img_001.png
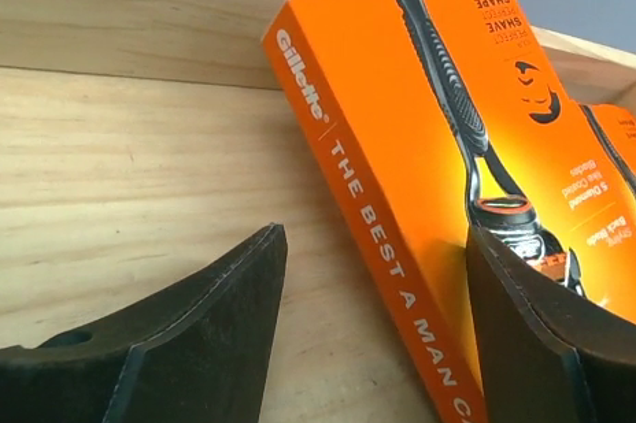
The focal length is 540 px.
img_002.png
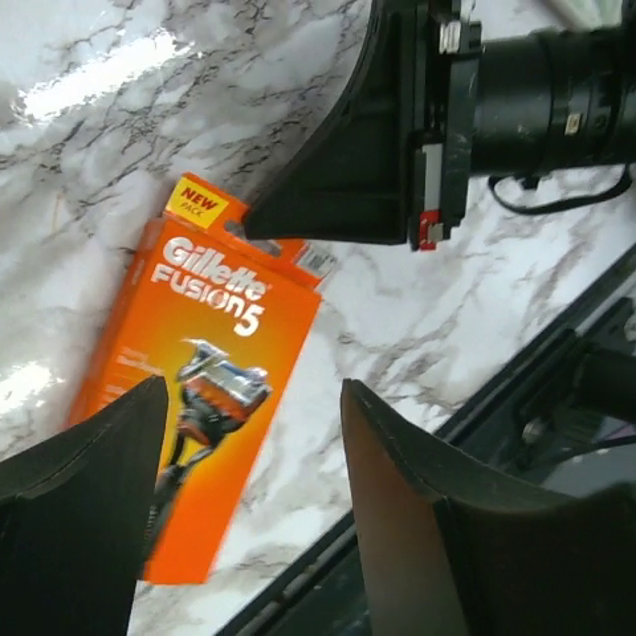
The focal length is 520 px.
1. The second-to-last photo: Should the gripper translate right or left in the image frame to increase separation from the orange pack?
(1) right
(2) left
(2)
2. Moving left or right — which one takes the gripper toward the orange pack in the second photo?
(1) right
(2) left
(2)
